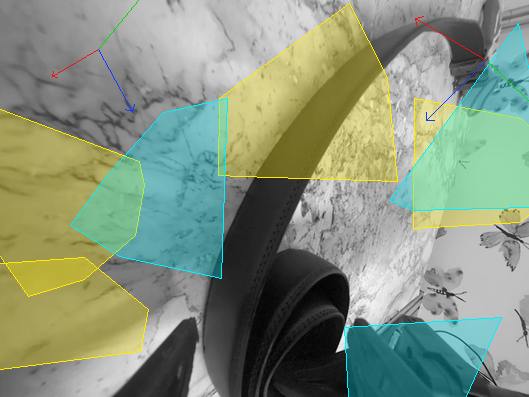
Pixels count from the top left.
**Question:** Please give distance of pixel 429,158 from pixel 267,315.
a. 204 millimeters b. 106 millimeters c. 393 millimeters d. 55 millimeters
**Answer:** c

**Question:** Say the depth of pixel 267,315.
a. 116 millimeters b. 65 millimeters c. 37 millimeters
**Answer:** a

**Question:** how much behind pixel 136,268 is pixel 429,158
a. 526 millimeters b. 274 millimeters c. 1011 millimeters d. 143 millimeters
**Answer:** b

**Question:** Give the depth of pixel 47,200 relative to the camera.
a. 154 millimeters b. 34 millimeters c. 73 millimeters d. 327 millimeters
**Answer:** c

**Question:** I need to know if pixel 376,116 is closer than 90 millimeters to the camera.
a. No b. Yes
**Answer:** a

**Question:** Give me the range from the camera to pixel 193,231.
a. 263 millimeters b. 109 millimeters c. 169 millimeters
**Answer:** b

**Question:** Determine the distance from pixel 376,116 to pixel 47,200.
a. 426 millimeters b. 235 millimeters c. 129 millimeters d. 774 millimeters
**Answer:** b

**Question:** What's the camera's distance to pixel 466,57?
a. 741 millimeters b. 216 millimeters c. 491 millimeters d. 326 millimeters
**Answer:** d

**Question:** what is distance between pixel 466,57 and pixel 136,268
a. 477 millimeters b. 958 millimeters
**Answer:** a

